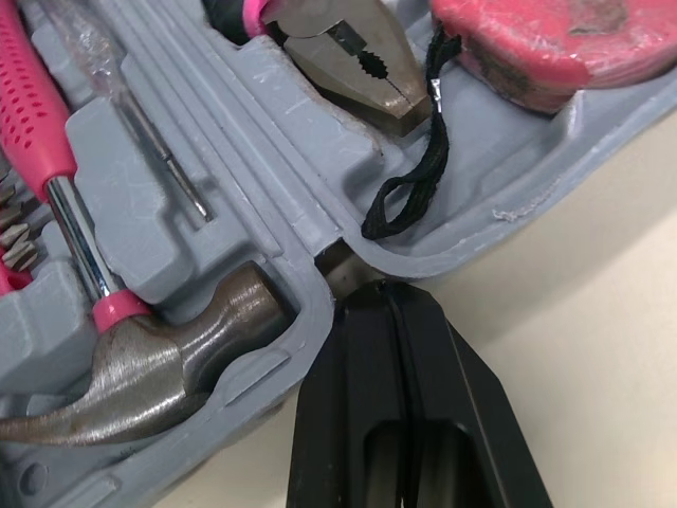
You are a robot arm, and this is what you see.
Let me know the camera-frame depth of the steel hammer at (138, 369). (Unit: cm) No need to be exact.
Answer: 9
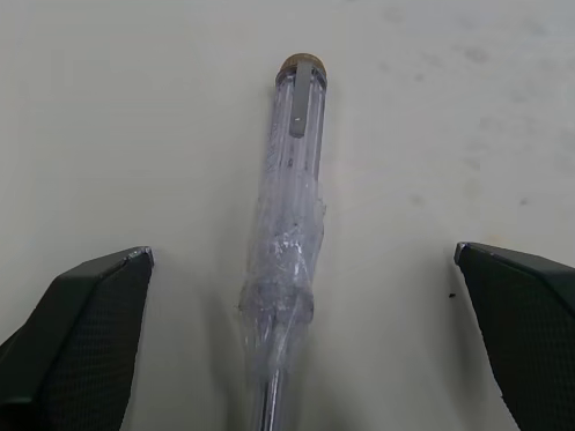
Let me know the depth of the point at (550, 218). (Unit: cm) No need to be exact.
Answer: 12
